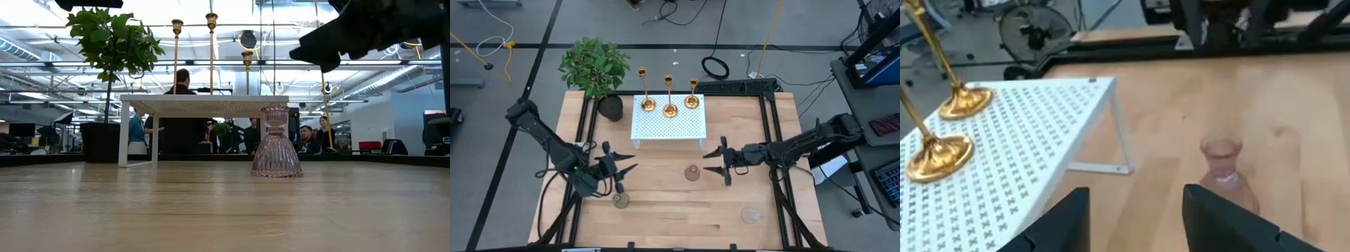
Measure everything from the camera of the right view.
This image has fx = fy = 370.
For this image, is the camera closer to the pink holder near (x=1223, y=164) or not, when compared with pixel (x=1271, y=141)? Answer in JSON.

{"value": true}

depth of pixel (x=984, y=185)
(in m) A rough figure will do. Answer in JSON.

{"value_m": 0.30}

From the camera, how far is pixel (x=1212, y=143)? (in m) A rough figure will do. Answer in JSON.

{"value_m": 0.36}

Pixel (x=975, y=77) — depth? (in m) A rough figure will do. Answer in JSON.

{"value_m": 3.18}

